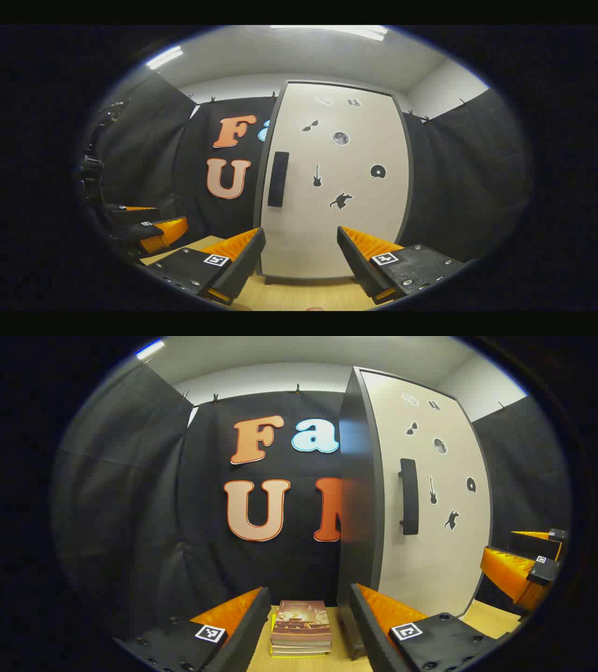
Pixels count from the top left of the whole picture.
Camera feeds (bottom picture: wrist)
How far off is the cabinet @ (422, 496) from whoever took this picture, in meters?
0.281
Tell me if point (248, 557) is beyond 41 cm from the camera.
Yep
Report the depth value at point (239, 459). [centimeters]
83.0
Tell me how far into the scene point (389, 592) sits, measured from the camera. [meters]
0.272
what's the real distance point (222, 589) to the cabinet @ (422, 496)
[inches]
38.7
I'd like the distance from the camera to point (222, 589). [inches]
30.4
